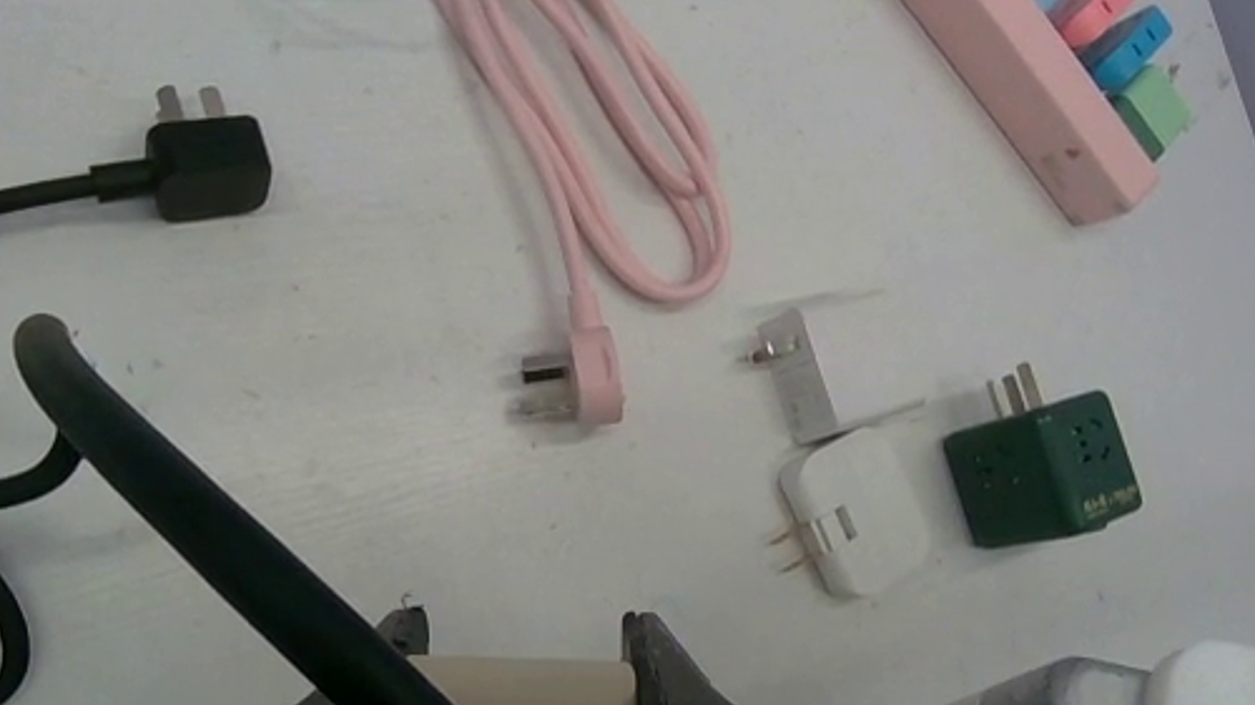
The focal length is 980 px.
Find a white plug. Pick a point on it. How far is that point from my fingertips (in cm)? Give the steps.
Where the fingertips would meet: at (531, 621), depth ≈ 14.8 cm
White plug: at (857, 513), depth ≈ 41.0 cm
Ahead = object depth - fingertip depth = 41.0 - 14.8 = 26.2 cm
Right of the fingertips ≈ 12.2 cm
Down from the fingertips ≈ -0.2 cm
Straight-line distance = √(ahead² + right² + down²) = √(26.2² + 12.2² + (-0.2)²) = 28.9 cm
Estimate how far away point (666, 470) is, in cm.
38.8
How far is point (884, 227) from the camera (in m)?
0.474
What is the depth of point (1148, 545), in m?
0.521
